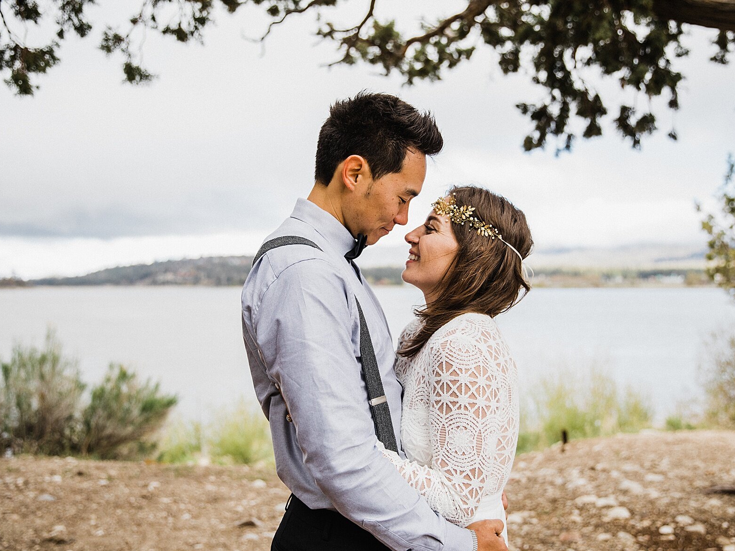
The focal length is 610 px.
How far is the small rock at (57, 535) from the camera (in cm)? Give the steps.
Edge pixels: (44, 538), (68, 538)
Actual size: about 15.4 cm
Size in the image = 68 - 44 = 24 px
Distance from the camera = focal length * actual size / size in the image = 610 * 15.4 / 24 = 391.4 cm
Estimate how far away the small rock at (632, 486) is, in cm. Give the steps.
Edge pixels: (619, 483), (644, 490)
Actual size: about 20.2 cm
Size in the image = sqrt((644 - 619)^2 + (490 - 483)^2) = 26 px
Distance from the camera = focal length * actual size / size in the image = 610 * 20.2 / 26 = 473.9 cm
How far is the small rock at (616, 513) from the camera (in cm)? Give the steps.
Edge pixels: (605, 515), (630, 514)
Actual size: about 17.6 cm
Size in the image = sqrt((630 - 605)^2 + (515 - 514)^2) = 25 px
Distance from the camera = focal length * actual size / size in the image = 610 * 17.6 / 25 = 429.4 cm
